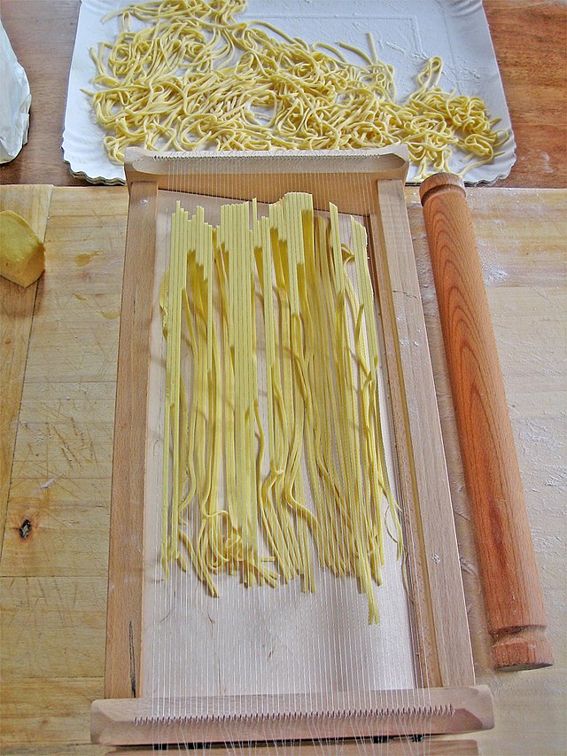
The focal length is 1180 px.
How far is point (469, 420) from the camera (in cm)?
91.5
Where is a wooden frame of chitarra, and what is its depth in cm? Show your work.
Location: (411, 454)
Edge pixels: (274, 152), (314, 733)
Apparent size = √((314 − 274)² + (733 − 152)²) = 582 px
Actual size ≈ 40.5 cm
Depth = focal length × actual size / apparent size = 1180 × 40.5 / 582 = 82.1 cm
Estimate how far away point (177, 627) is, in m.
0.788
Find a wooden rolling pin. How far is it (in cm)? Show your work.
Location: (484, 432)
Edge pixels: (441, 174), (526, 666)
Apparent size = √((526 − 441)² + (666 − 174)²) = 499 px
Actual size ≈ 38.3 cm
Depth = focal length × actual size / apparent size = 1180 × 38.3 / 499 = 90.6 cm
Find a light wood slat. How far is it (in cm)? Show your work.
Location: (129, 452)
Edge pixels: (119, 697), (140, 183)
Apparent size = √((140 − 119)² + (697 − 183)²) = 514 px
Actual size ≈ 35.3 cm
Depth = focal length × actual size / apparent size = 1180 × 35.3 / 514 = 81.0 cm
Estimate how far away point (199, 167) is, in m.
0.931
